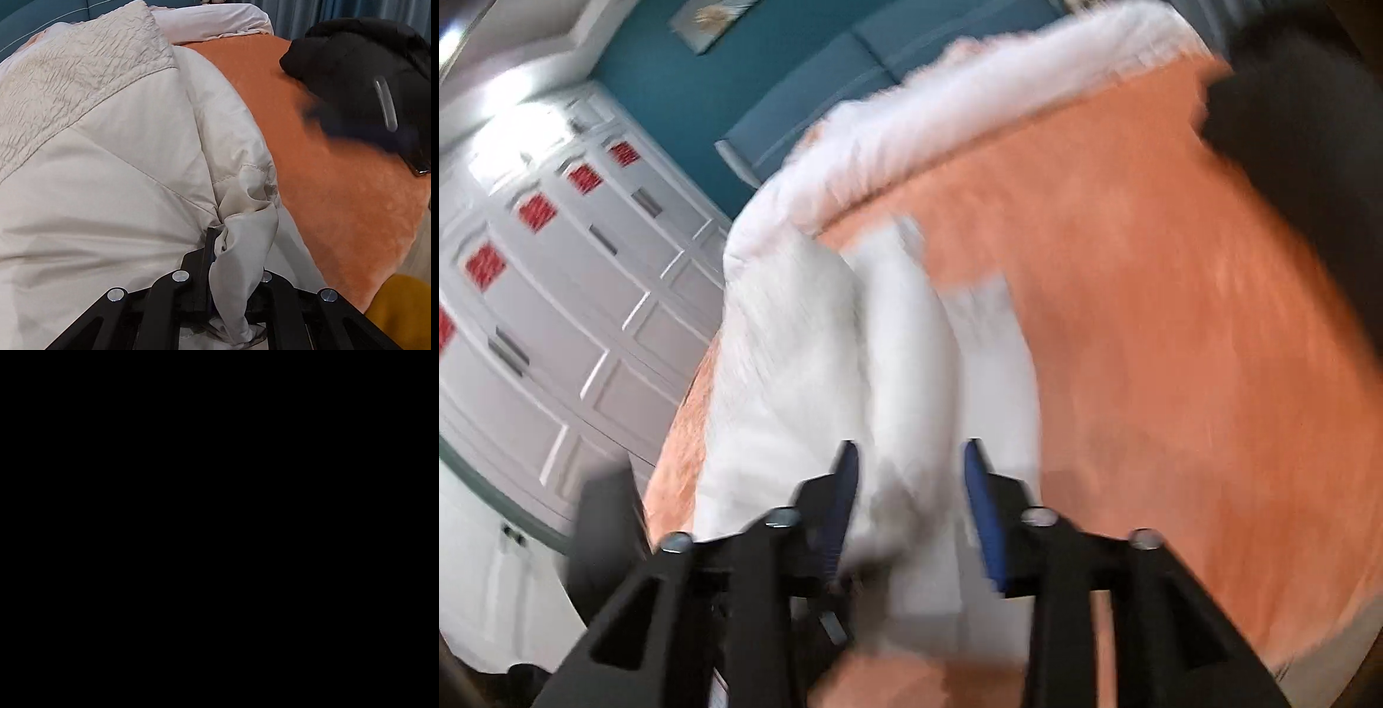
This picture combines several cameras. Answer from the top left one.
- How far is the large cream-white padded coat at (x=95, y=166) to the orange bed cover at (x=342, y=200)?
a: 258 mm
b: 174 mm
- a: 258 mm
- How far does the orange bed cover at (x=342, y=200) lie from the point of view of this shot?
a: 222 mm
b: 159 mm
- a: 222 mm
- The large cream-white padded coat at (x=95, y=166) — depth?
a: 16 mm
b: 63 mm
c: 125 mm
d: 31 mm
- c: 125 mm
- Estimate how far the spot at pixel (x=297, y=117) lies from the black garment at (x=370, y=75) in the physical scene.
a: 353 mm
b: 182 mm
- b: 182 mm
- What's the straight distance from the spot at pixel (x=91, y=178) over to the spot at pixel (x=172, y=267)?
a: 45 mm
b: 77 mm
- b: 77 mm
- What distance is the spot at pixel (x=297, y=117) from the camera at?
a: 204 mm
b: 346 mm
c: 586 mm
- b: 346 mm
- Checking: how far is the spot at pixel (x=333, y=237) from the spot at pixel (x=223, y=334)?
a: 173 mm
b: 272 mm
- a: 173 mm
